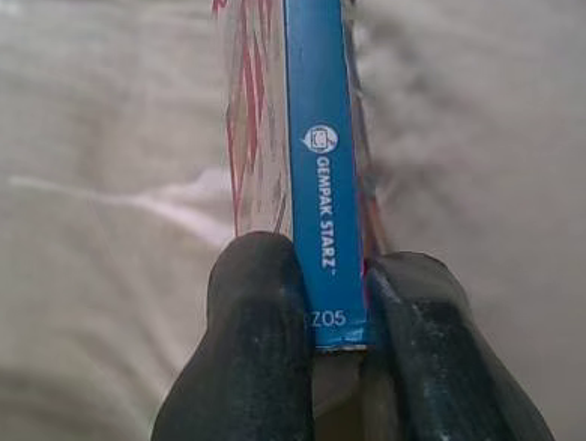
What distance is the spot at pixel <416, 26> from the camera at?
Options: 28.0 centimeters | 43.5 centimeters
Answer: 28.0 centimeters
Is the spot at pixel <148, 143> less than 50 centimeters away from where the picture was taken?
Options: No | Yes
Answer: Yes
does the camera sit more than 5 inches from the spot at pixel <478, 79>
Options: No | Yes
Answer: Yes
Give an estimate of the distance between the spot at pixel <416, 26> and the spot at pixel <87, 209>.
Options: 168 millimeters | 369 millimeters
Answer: 168 millimeters
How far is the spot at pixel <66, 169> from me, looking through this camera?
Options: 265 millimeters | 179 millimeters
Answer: 265 millimeters
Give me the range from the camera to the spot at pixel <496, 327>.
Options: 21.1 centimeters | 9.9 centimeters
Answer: 21.1 centimeters
